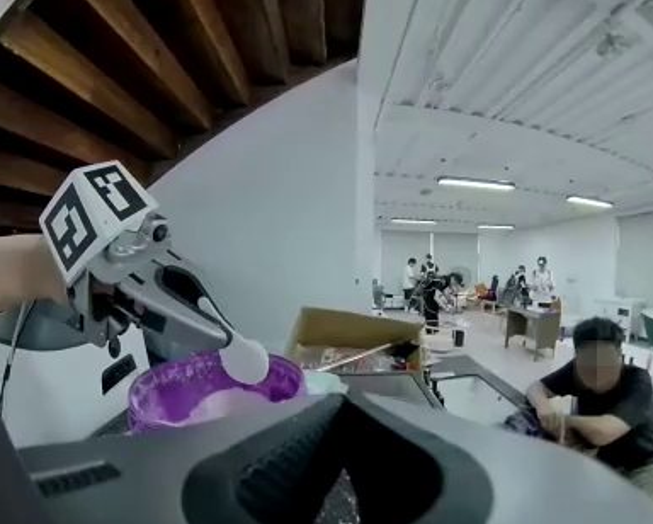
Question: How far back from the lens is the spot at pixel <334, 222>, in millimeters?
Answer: Estimated at 1575 mm.

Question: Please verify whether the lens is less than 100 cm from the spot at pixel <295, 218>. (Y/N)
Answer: N

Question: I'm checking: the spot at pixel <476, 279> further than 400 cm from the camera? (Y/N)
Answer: Y

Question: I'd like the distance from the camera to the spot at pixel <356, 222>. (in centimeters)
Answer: Approximately 158.7 cm.

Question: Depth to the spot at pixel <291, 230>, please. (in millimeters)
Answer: I'd say 1557 mm.

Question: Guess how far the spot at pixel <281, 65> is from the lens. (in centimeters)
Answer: It's about 126.0 cm away.

